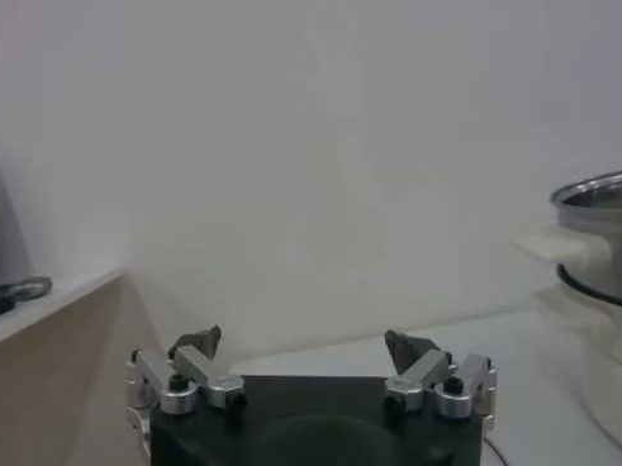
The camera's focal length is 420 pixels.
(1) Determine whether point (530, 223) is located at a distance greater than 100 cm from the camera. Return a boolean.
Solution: false
